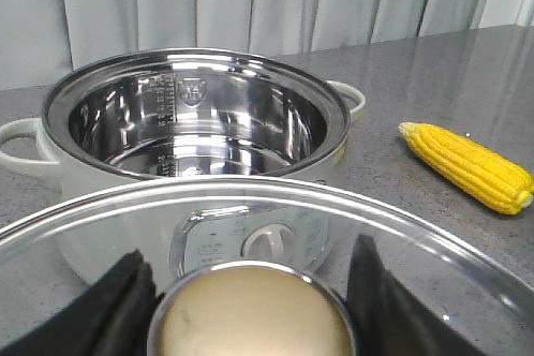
What's the minimum gripper opening that fits around the corn (centimeters)? Roughly is fine. Answer in a sentence.
The corn is approximately 5cm in width.
how long is the thing, the corn
(in centimeters) Roughly is fine. Answer in a sentence.
The real-world length of the corn comes to approximately 18cm.
How far into the scene is the corn, counting from the camera (centimeters)? Roughly is fine. Answer in a sentence.
The depth of the corn is 53cm.
